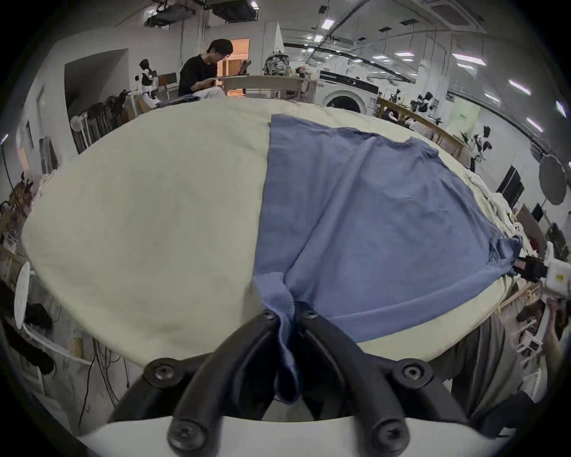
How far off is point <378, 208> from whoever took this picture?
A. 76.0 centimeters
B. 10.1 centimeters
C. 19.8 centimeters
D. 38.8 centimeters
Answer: C. 19.8 centimeters
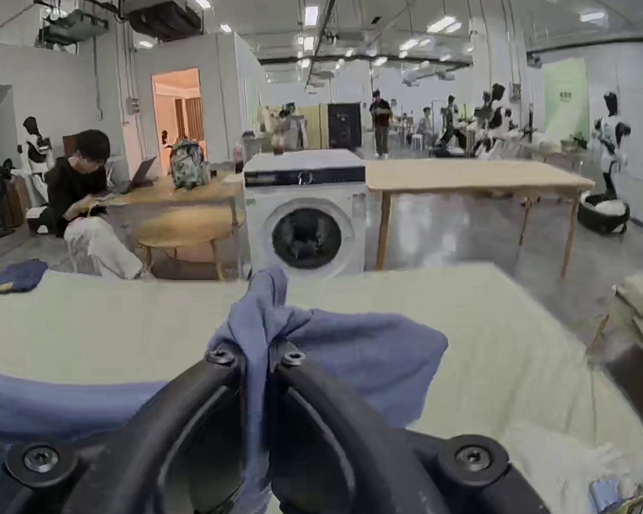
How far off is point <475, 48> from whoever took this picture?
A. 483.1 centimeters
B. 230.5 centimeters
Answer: A. 483.1 centimeters
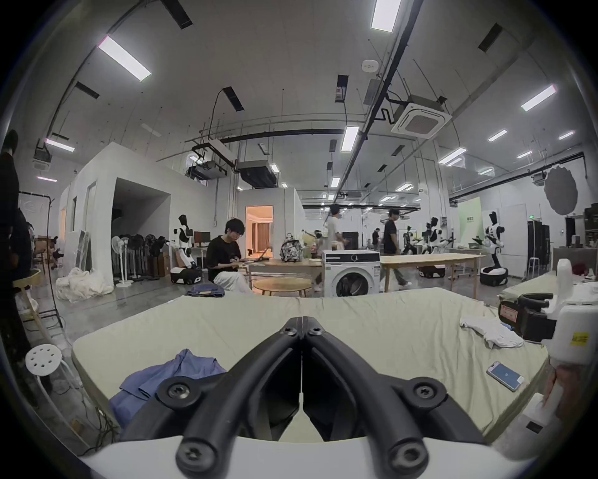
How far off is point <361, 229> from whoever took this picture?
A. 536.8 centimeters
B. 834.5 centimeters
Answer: B. 834.5 centimeters
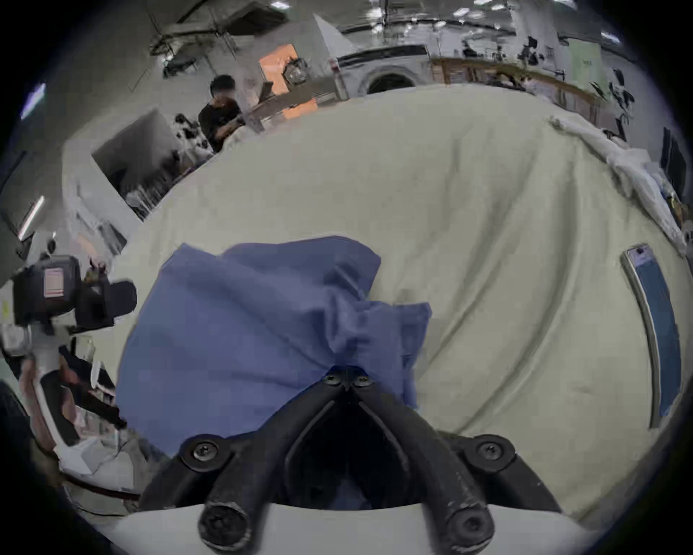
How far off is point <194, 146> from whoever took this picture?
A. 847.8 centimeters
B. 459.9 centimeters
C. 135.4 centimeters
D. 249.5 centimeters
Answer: D. 249.5 centimeters
